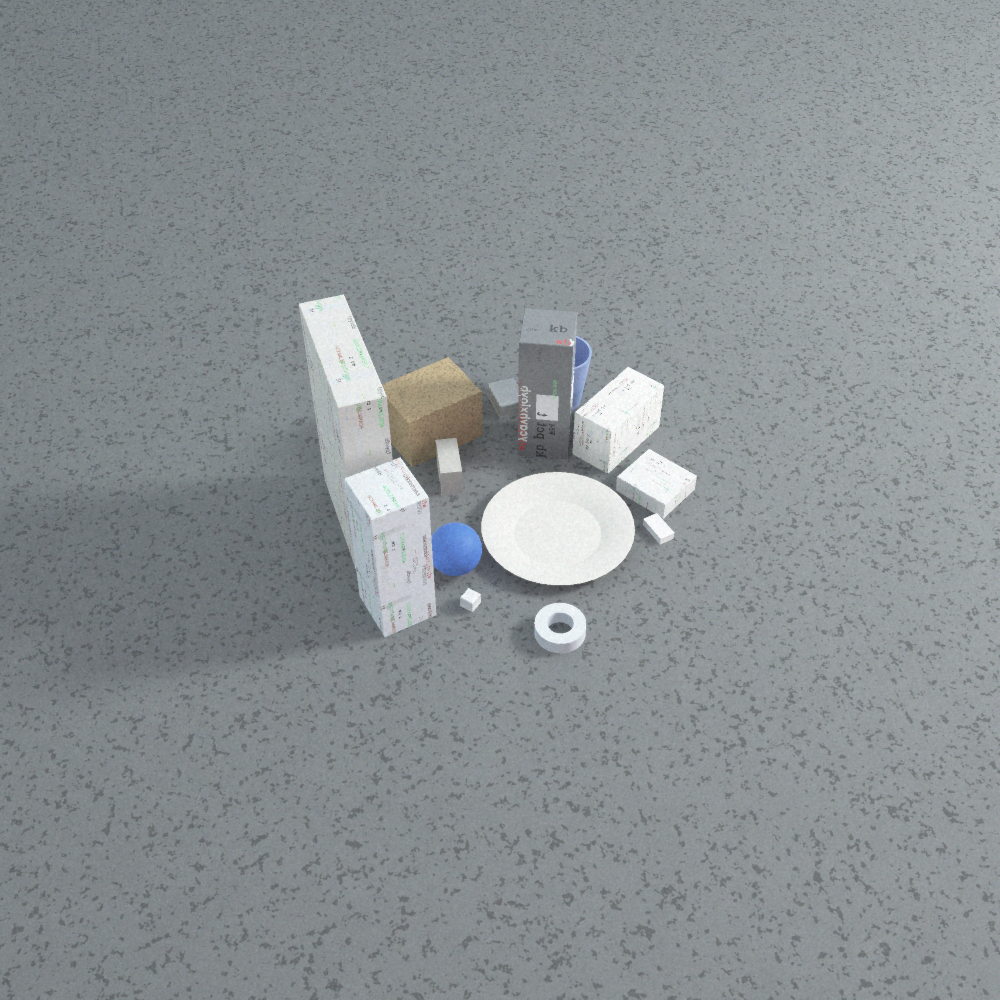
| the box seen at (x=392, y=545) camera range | 1.39 m |
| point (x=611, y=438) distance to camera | 1.64 m |
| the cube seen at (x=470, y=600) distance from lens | 1.51 m |
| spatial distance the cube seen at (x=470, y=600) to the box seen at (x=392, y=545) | 0.16 m |
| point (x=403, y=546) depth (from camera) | 1.40 m |
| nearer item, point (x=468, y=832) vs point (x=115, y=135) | point (x=468, y=832) |
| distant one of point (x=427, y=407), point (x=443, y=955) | point (x=427, y=407) |
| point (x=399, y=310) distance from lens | 1.93 m |
